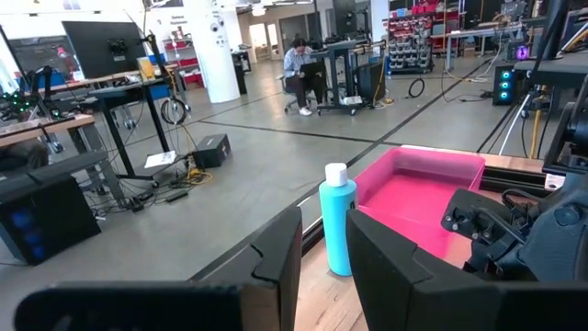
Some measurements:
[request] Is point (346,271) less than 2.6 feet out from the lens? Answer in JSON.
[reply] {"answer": true}
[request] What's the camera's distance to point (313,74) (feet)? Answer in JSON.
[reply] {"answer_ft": 14.0}
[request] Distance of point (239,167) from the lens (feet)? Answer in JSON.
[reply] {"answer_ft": 10.0}
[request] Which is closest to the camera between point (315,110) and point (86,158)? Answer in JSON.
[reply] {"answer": "point (86,158)"}
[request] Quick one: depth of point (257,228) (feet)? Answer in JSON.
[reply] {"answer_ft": 6.7}
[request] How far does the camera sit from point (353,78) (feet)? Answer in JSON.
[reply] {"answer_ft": 14.1}
